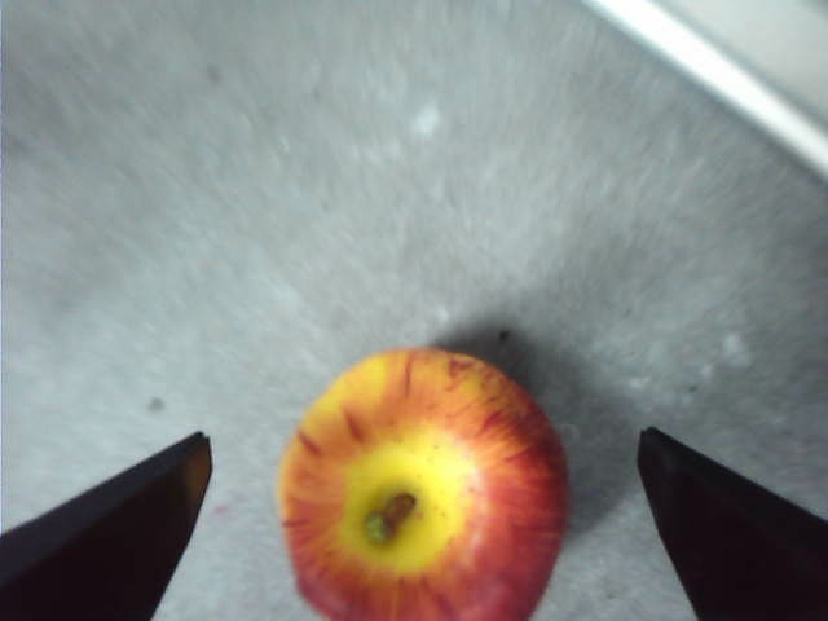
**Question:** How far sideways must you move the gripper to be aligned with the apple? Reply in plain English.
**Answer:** 1 millimeter to the left to line up with the apple.

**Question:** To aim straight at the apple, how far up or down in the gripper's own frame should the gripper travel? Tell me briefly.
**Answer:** About 8 millimeters down.

